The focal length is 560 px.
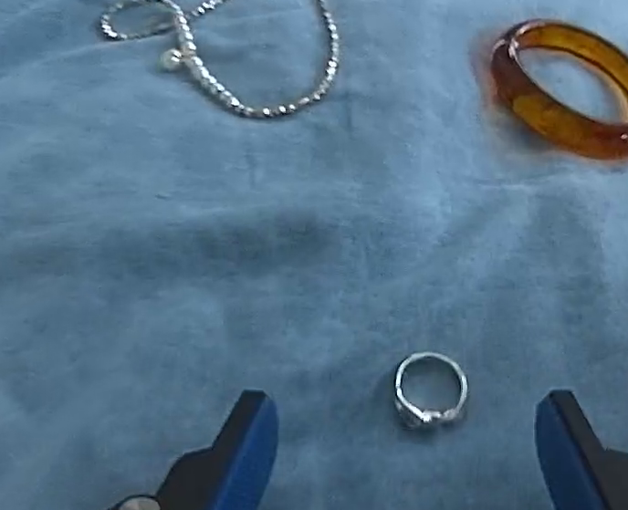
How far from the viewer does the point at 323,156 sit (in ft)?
0.578

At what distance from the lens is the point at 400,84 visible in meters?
0.196

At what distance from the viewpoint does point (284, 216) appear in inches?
6.42

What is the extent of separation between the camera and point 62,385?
0.136 meters

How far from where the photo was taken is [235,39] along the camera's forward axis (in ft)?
0.686

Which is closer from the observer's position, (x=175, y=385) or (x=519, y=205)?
(x=175, y=385)

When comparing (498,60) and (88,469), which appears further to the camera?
(498,60)

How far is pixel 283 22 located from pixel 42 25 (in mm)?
110

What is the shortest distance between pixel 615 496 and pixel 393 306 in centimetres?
8.4

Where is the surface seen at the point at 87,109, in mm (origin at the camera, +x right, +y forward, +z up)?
(-83, 186, 51)

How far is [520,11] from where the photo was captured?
0.236 meters

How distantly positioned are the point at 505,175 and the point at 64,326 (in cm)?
14.3

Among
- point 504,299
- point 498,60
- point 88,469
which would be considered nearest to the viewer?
point 88,469

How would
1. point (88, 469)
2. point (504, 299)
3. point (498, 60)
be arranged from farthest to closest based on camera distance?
1. point (498, 60)
2. point (504, 299)
3. point (88, 469)

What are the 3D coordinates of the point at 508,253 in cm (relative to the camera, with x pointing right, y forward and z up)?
(5.7, 15.8, 0.1)

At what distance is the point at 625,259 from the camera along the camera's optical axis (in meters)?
0.157

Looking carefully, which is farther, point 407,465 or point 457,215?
point 457,215

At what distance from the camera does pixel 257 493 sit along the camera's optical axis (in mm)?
103

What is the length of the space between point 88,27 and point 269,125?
0.104 meters

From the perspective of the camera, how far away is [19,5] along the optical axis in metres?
0.223

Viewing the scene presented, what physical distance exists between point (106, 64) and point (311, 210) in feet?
0.354

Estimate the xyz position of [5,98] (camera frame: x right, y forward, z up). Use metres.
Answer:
(-0.122, 0.189, 0.059)

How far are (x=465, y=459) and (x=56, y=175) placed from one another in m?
0.149
